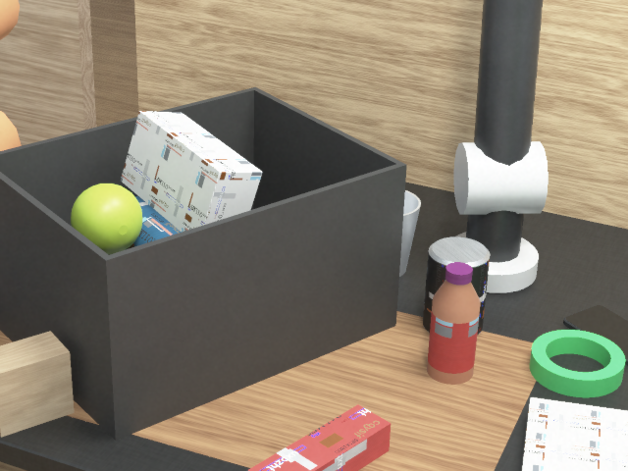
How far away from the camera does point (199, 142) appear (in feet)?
4.89

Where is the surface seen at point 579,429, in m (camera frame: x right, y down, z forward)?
(0.284, 0.207, 1.381)

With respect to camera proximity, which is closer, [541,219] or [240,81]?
[541,219]

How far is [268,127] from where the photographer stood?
169.6cm

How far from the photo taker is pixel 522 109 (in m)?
1.60

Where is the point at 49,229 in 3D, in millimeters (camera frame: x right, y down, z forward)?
(-280, -7, 1369)

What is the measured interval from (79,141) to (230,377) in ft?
1.14

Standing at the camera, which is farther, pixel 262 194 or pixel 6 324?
pixel 262 194

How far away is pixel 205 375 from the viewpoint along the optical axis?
142.9 centimetres

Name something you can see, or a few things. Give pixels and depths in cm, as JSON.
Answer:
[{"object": "bottle", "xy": [453, 327], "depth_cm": 145.8}]

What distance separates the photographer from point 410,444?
1391 millimetres

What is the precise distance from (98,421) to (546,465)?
48.0cm

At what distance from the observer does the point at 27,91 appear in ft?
10.65

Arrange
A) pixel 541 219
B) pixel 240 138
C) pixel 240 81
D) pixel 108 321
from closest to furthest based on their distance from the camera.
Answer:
pixel 108 321, pixel 240 138, pixel 541 219, pixel 240 81

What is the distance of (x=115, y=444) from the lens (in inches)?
54.23

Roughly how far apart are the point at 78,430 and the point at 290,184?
462 mm

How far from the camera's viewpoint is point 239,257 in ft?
4.57

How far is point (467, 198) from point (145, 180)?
40.6 centimetres
